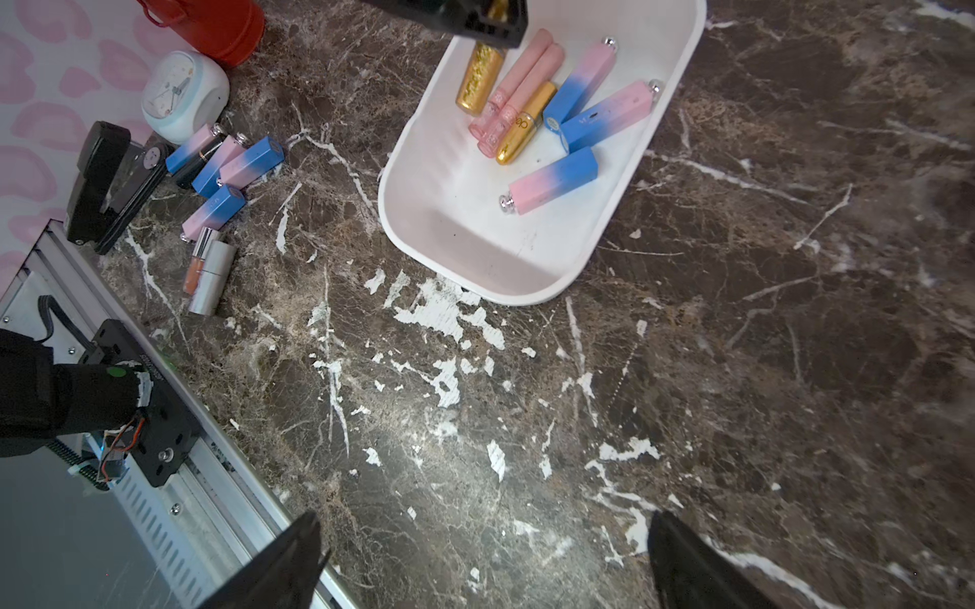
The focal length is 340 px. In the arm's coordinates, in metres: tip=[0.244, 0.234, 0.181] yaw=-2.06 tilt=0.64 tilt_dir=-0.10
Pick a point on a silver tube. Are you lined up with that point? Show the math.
Silver tube: pixel (213, 277)
Spot straight below the gripper: (546, 404)
Offset right in the picture ≈ -0.341 m
Offset up in the picture ≈ 0.106 m
Picture right, in the arm's axes = (cos(yaw), sin(yaw)) = (cos(-2.06), sin(-2.06)) = (-0.470, -0.883)
Picture up, in the arm's axes = (-sin(yaw), cos(yaw)) = (0.883, -0.470)
Move = offset right · picture right + offset up · picture up = -0.341 · (-0.470, -0.883) + 0.106 · (0.883, -0.470) = (0.254, 0.251) m
Goal = tip + move = (0.244, 0.234) + (0.254, 0.251) = (0.498, 0.485) m
Length of the move = √(0.254² + 0.251²) = 0.357 m
Lined up (within 0.02 m)? 0.357 ≥ 0.02, so no
